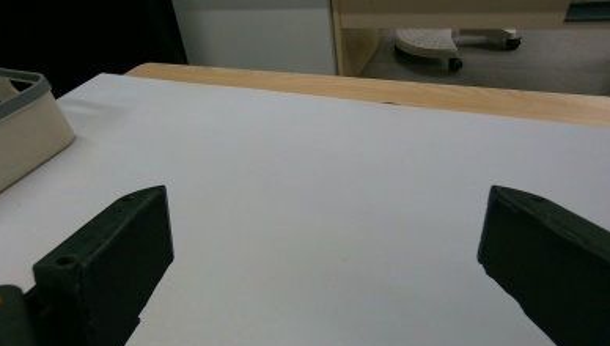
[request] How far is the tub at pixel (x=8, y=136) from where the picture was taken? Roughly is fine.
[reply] Approx. 38 cm.
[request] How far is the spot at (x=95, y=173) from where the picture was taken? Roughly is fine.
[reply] Approx. 39 cm.
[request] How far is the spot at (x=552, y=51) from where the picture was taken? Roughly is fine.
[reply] Approx. 167 cm.
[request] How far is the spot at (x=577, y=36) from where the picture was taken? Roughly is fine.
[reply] Approx. 174 cm.
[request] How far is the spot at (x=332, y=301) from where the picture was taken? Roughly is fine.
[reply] Approx. 23 cm.
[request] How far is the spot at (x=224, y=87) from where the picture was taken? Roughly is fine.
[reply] Approx. 52 cm.
